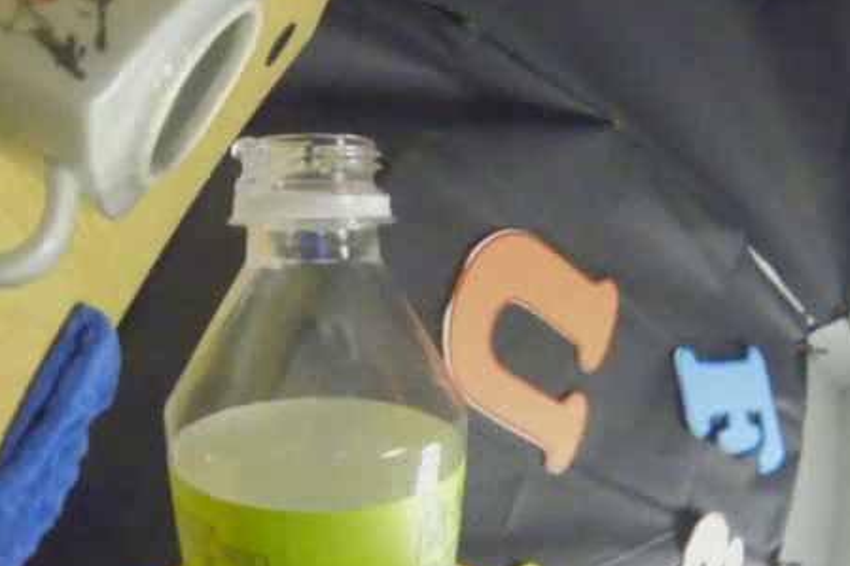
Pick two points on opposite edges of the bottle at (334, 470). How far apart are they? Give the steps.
Physical size ≈ 5.6 cm
Edge pixels: (171, 470), (462, 470)
Apparent size = 462 − 171 = 291 px
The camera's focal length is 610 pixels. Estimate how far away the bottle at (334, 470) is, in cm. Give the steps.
Depth = focal length × physical size ÷ apparent size = 610 × 5.6 ÷ 291 = 11.7 cm
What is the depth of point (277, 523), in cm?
10.0
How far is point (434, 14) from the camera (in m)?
0.843
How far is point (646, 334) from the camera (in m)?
0.992
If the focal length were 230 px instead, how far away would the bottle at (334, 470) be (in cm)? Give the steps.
Depth = focal length × physical size ÷ apparent size = 230 × 5.6 ÷ 291 = 4.4 cm
